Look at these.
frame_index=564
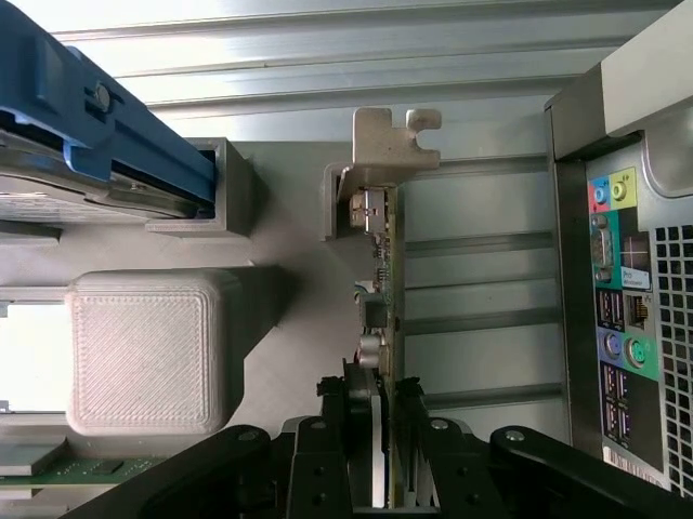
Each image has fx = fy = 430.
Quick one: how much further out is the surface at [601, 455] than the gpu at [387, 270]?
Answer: 5.7 cm.
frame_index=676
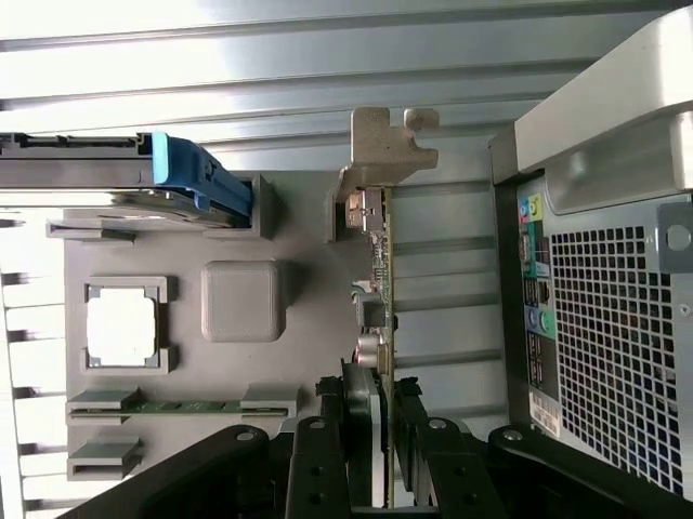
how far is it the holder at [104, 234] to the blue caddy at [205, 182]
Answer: 12.9 cm.
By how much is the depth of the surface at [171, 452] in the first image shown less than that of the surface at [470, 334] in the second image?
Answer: 8.6 cm.
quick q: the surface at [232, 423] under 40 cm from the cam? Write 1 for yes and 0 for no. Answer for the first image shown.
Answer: 1
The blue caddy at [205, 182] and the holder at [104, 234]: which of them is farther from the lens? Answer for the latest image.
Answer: The holder.
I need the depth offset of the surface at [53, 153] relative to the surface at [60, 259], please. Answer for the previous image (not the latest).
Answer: -12.7 cm.
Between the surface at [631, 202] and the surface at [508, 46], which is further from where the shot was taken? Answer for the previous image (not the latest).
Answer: The surface at [508, 46].
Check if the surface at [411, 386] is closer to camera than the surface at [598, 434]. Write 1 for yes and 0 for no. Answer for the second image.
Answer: 1
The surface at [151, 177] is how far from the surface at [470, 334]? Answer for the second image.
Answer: 23.2 cm.
